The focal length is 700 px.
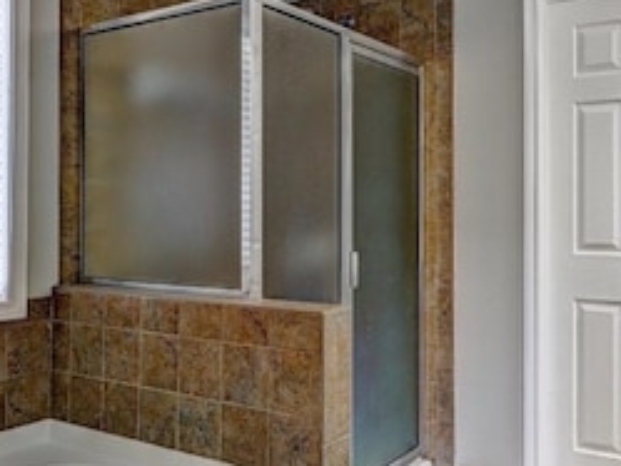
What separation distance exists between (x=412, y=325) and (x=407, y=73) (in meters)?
1.06

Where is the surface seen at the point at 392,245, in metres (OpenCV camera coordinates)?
(0.34, 0.05, 2.83)

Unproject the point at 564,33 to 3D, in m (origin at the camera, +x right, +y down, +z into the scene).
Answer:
(1.01, -0.79, 2.71)

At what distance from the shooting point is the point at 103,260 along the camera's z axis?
2.41 meters

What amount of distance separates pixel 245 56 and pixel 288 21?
25cm

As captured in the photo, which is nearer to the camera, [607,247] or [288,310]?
[288,310]

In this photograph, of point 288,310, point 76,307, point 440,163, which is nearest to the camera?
point 288,310

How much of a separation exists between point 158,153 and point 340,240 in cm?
71

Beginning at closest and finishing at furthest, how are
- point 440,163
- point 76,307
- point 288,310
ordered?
point 288,310, point 76,307, point 440,163

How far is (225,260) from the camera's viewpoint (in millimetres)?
2133

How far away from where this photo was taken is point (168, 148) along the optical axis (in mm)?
2256

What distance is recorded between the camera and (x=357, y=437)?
8.63ft

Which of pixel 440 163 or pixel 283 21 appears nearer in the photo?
pixel 283 21

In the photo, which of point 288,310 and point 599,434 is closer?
point 288,310

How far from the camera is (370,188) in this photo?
2674 mm

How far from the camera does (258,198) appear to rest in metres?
2.13

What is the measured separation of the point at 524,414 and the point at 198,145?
5.45 feet

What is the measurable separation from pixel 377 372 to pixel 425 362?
1.09 ft

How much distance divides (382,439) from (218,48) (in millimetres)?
1626

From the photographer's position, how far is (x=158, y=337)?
213 cm

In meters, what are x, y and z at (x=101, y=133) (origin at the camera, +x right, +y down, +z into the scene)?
(-0.72, -0.35, 2.41)

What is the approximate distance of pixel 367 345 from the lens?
107 inches

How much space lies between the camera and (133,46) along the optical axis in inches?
90.9
